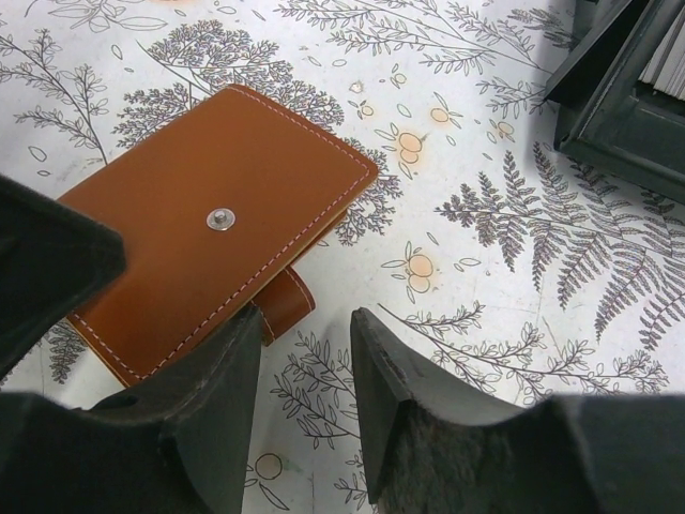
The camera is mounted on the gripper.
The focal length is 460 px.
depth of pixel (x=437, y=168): 8.3 in
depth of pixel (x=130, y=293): 5.1 in
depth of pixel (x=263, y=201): 5.8 in
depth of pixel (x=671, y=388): 7.6 in
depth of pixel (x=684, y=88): 10.1 in
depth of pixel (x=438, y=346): 6.9 in
